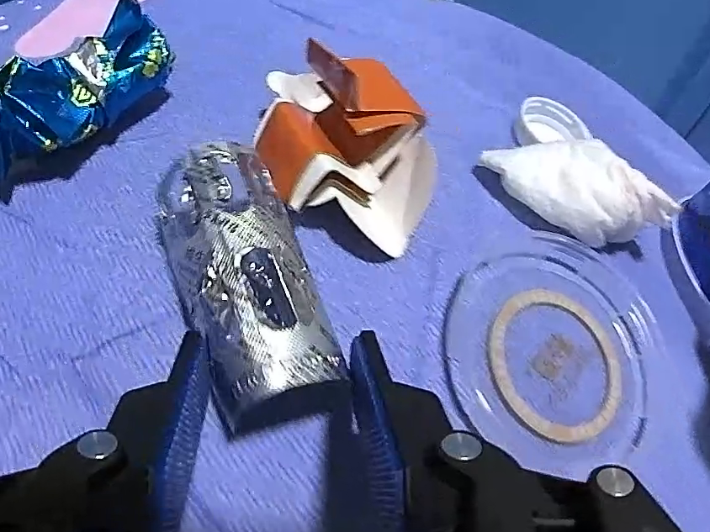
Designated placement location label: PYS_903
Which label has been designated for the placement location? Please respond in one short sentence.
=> The designated placement label is PYS_903.
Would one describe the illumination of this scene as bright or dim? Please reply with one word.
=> Bright
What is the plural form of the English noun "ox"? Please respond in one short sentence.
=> The plural form of "ox" is "oxen".
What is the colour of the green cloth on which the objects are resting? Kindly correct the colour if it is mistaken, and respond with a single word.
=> Blue
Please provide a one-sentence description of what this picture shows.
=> A black two-fingered gripper is positioned around a shiny silver object on a cloth-covered surface, with a crumpled foil wrapper, a folded orange and white item, a crumpled white item and a clear round lid nearby.
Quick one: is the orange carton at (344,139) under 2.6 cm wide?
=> No
